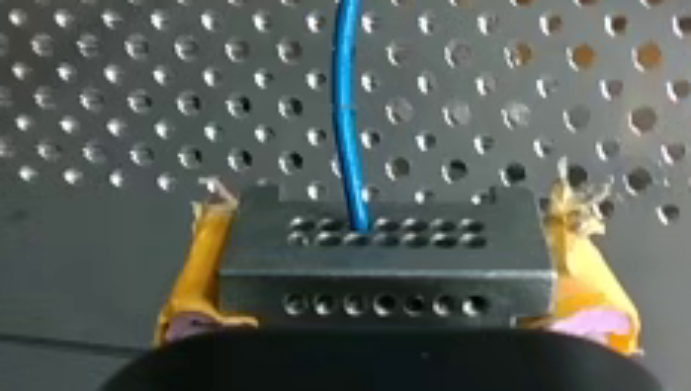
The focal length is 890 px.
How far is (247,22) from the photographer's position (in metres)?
0.32

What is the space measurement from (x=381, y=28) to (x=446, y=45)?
0.078ft

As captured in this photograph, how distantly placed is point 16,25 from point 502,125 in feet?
0.63

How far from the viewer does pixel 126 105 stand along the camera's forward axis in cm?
34.1

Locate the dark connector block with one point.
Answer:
(381, 271)

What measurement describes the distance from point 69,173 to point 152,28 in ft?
0.23

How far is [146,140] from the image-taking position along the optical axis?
341 millimetres

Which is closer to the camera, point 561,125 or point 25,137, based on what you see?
point 561,125

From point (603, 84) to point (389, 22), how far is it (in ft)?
0.25

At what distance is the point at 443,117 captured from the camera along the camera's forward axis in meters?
0.30

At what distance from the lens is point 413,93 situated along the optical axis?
1.005ft

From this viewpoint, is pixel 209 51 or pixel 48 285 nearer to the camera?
pixel 209 51

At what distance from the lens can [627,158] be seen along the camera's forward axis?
0.29 meters

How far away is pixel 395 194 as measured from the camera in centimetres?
31.6

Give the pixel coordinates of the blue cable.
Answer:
[351,42]

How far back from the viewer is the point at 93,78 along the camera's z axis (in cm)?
34.3

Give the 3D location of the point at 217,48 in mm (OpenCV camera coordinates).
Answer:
(-46, -54, 325)

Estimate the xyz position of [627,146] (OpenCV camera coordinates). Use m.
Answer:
(0.093, -0.016, 0.288)

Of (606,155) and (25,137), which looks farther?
(25,137)
